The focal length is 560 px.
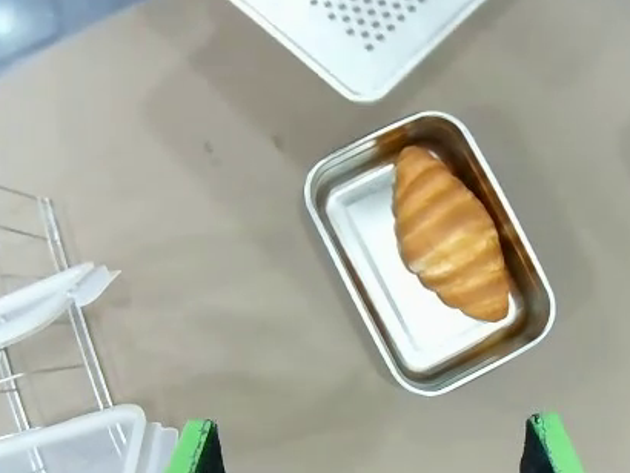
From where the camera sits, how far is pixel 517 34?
449 mm

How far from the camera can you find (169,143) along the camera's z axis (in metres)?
0.458

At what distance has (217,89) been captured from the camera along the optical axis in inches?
18.15

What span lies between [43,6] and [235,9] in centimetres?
139.4

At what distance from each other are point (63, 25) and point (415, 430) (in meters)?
1.574

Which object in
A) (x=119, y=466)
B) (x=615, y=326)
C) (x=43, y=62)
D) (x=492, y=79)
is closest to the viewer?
(x=119, y=466)

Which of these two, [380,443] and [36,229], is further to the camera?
[36,229]

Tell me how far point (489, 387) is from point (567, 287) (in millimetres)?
103

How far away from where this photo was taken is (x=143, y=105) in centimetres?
46.5

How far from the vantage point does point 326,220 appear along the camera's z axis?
0.430 meters

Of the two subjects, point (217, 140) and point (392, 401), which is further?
point (217, 140)

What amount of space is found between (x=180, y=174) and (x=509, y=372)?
0.311 m

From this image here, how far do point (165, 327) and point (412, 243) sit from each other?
0.681ft

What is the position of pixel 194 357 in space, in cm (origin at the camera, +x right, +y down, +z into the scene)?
(-9.7, 9.5, 43.2)

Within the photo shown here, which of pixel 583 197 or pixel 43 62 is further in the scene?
pixel 43 62

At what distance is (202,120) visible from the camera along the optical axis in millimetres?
458

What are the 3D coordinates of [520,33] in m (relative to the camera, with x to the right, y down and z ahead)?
(0.178, -0.183, 0.449)

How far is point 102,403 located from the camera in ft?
1.418

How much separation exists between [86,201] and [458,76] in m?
0.335

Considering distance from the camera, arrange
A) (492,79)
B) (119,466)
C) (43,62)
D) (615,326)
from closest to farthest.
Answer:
(119,466)
(615,326)
(492,79)
(43,62)

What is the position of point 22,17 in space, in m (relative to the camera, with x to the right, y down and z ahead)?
(-0.932, -0.699, 1.506)

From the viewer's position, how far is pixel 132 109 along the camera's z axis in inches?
18.31

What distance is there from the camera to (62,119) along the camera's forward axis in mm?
471
